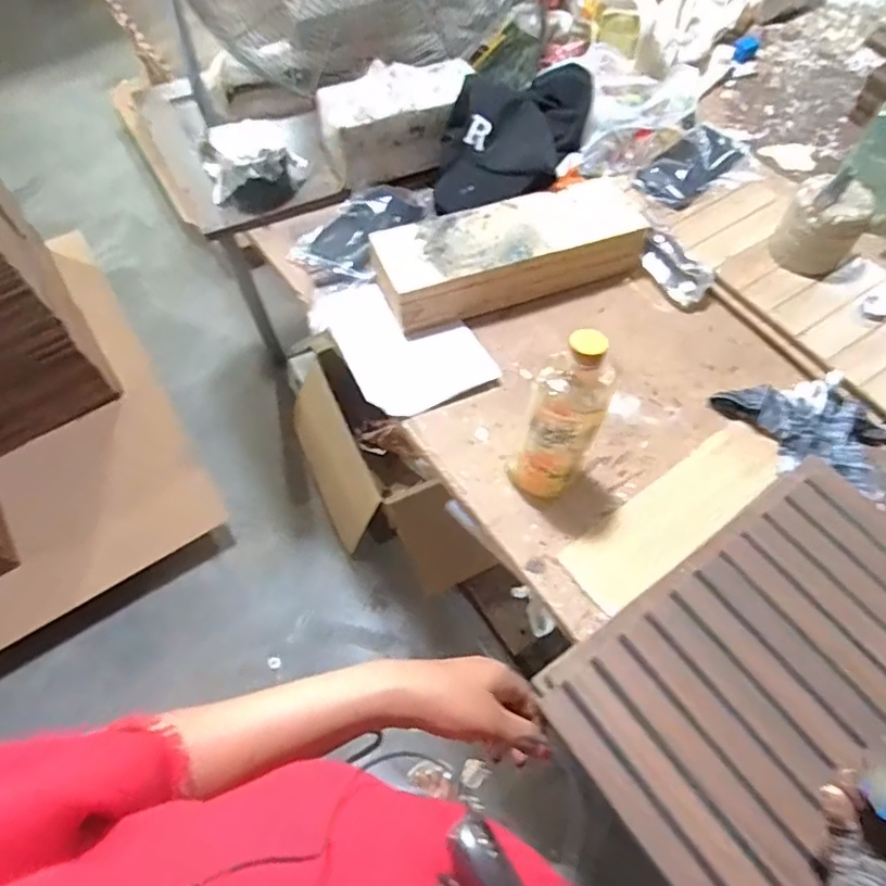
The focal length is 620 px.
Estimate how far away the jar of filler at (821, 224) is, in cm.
75.9
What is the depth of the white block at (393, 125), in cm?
87.0
